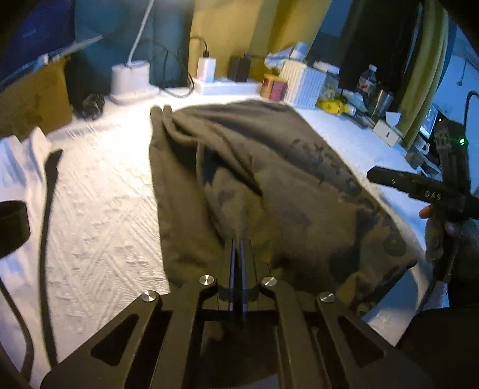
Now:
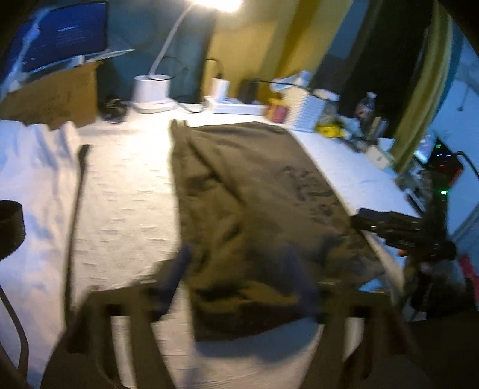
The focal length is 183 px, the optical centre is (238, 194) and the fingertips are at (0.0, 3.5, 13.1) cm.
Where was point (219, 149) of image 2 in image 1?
[216, 128]
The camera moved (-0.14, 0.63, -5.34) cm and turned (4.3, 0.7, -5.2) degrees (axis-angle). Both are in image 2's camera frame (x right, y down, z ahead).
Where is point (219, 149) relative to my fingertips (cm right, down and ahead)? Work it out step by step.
In image 1: (216, 128)
Lens distortion: small
Without the rotation = (216, 128) rotated by (-4.3, -0.7, 5.2) degrees = (220, 141)
Parallax in y = 141 - 149 = -8 px, too small to triangulate
Depth ≈ 27.8 cm
Right of the camera ≈ -2.9 cm
Down from the camera ≈ -7.2 cm
Offset = (right, down, depth) - fingertips = (-2.9, -7.2, 27.8) - (0.0, 3.5, 13.1) = (-2.9, -10.7, 14.7) cm
Between the fingers? no
